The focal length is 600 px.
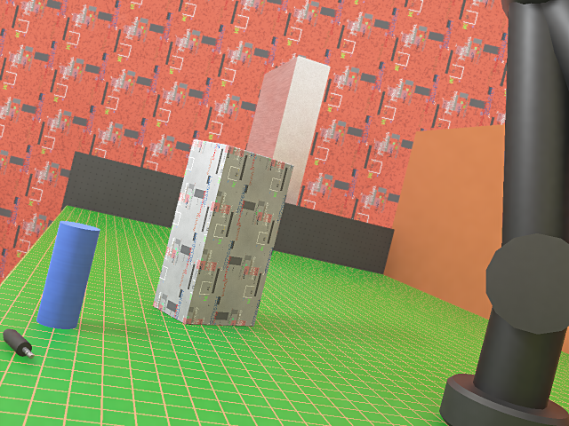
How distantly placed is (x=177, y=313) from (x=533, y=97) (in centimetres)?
39.6

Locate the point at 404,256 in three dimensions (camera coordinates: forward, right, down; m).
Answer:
(1.715, 0.346, 0.126)

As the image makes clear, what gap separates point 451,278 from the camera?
147.9 cm

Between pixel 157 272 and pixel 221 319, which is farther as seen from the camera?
pixel 157 272

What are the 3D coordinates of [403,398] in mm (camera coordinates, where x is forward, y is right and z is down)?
(536, 107, 167)

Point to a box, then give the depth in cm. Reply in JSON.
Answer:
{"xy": [222, 236], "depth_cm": 62.2}

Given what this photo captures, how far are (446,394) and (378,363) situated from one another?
0.502ft

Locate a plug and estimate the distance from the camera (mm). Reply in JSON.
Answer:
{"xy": [18, 343], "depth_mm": 411}

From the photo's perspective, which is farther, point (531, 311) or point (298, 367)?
point (298, 367)

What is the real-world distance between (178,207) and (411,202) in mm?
1206

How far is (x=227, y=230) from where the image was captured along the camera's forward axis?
625 mm

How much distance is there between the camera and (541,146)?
1.566ft

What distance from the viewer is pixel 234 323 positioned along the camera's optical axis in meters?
0.656

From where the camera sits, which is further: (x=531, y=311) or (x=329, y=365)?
(x=329, y=365)

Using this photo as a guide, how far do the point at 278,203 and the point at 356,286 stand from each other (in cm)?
70.6

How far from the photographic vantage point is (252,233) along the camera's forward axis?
0.650 meters

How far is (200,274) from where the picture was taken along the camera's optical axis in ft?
2.005

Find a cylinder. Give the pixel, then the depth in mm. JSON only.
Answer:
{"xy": [68, 275], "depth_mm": 491}

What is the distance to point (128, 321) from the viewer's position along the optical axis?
0.568 m

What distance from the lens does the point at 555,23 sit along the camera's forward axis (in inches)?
18.72
